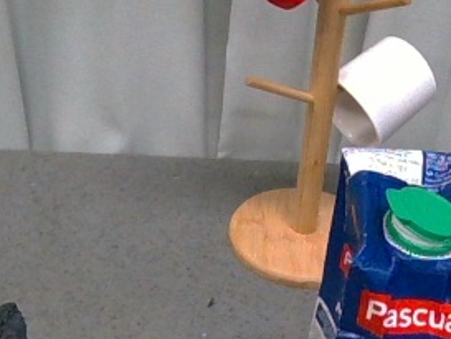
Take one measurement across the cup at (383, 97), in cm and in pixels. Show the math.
True size: about 6.2 cm
Opposite edges: (353, 60), (403, 121)
Size in the image = sqrt((403 - 353)^2 + (121 - 60)^2) = 79 px
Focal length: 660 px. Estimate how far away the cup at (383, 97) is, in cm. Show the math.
Distance from the camera = focal length * true size / size in the image = 660 * 6.2 / 79 = 51.8 cm
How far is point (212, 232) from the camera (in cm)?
59.2
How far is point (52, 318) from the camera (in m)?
0.49
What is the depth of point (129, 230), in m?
0.59
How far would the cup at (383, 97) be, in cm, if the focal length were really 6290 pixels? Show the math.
Distance from the camera = focal length * true size / size in the image = 6290 * 6.2 / 79 = 493.6 cm
